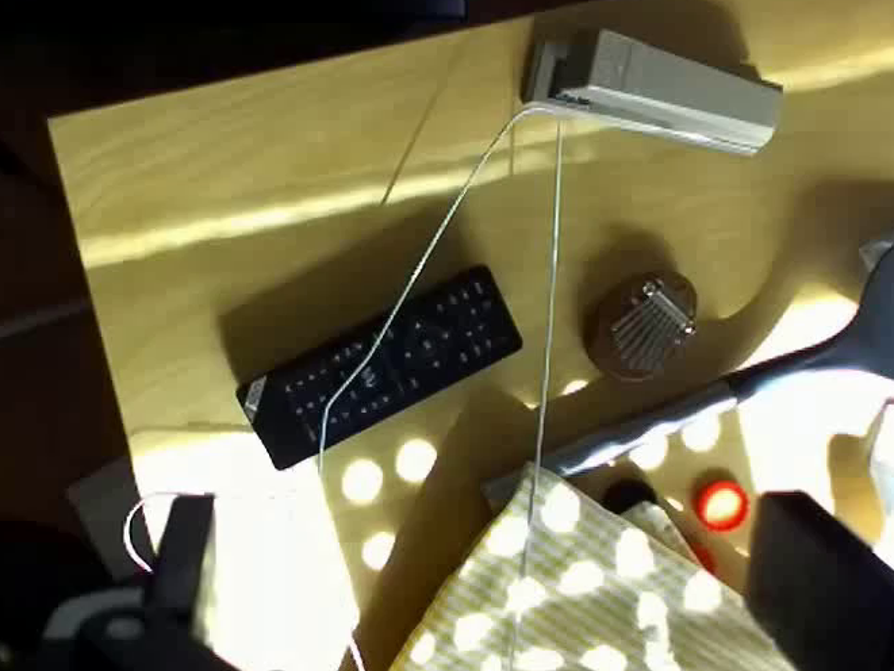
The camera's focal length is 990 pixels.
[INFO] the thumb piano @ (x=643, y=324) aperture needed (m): 0.071
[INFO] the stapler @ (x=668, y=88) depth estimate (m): 0.528
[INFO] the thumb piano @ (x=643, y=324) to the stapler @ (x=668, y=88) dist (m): 0.128
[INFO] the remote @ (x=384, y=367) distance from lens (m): 0.556
